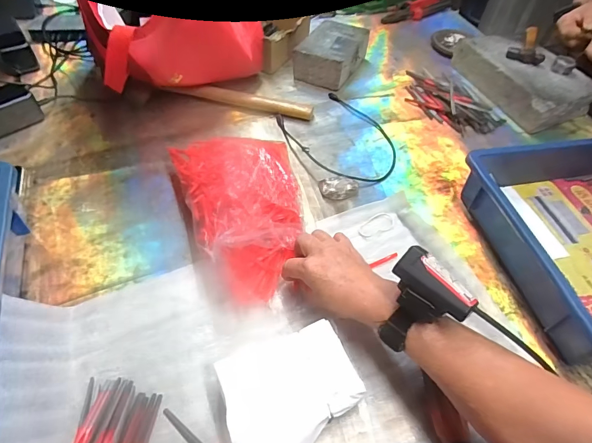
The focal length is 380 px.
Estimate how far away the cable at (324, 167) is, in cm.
62.0
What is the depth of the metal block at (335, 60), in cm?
75.1
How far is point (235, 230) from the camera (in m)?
0.445
